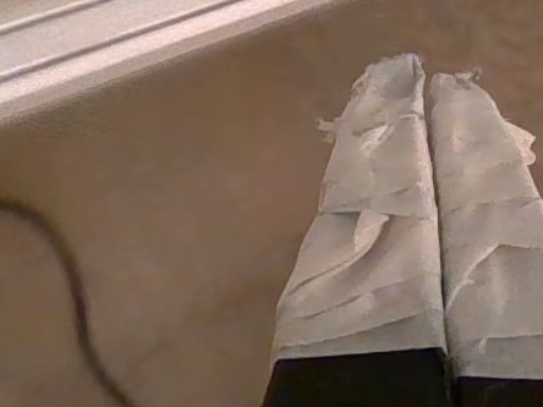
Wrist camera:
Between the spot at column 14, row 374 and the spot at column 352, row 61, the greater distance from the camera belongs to the spot at column 352, row 61.
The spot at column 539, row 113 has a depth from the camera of 101.8 cm.
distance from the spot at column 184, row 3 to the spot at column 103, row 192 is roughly 21.2 cm
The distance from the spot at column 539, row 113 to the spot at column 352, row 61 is 27.6 cm.
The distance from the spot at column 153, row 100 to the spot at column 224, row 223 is 15.2 cm.
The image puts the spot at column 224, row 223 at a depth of 87.9 cm.
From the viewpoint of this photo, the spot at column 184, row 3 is 81.7 cm away.
